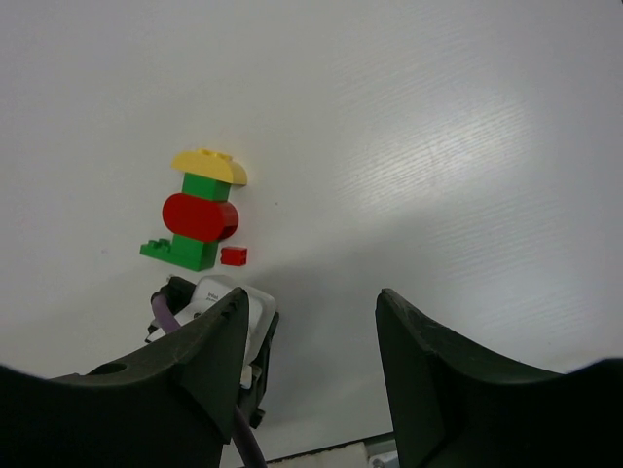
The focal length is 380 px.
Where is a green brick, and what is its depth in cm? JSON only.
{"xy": [198, 185], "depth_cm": 33.2}
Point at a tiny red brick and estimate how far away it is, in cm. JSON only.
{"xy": [232, 255], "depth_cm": 35.0}
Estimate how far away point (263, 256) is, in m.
0.358
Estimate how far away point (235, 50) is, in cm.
34.7
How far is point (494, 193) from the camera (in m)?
0.311
